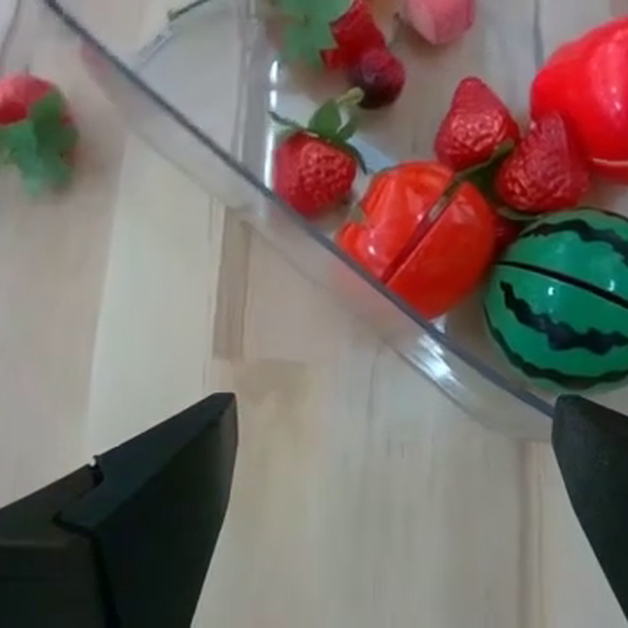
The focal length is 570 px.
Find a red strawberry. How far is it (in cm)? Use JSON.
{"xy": [478, 128], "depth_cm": 20.6}
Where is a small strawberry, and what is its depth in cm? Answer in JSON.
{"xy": [25, 128], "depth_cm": 20.1}
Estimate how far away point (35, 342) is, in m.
0.21
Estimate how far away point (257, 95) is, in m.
0.24
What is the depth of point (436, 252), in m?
0.17
